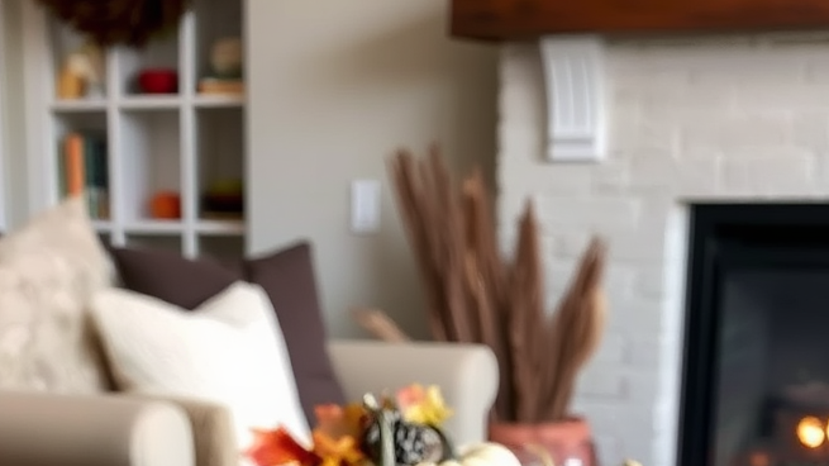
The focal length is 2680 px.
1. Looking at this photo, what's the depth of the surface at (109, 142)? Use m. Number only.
5.979
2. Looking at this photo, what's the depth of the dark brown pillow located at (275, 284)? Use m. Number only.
4.598
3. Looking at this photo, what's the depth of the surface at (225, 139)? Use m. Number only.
5.949
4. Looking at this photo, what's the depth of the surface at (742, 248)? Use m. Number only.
5.035
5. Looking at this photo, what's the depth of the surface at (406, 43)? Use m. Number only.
5.425
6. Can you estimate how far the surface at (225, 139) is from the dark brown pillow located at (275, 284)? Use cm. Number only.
143.5
